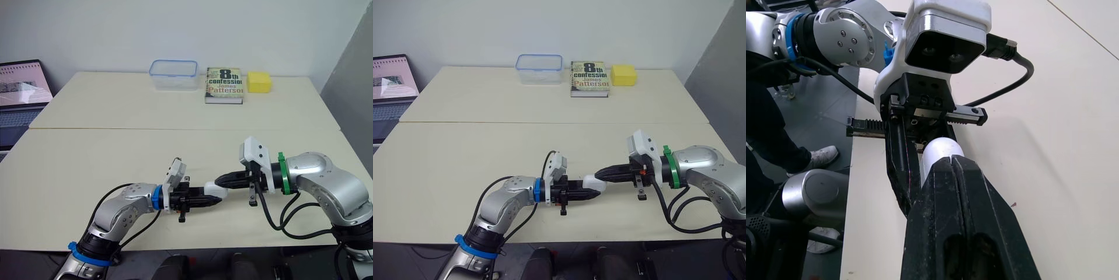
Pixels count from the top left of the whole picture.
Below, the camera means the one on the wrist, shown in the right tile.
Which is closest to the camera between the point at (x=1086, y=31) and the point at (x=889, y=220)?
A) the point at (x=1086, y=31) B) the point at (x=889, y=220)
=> B
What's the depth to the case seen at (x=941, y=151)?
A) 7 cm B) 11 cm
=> B
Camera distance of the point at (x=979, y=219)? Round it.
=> 6 cm.
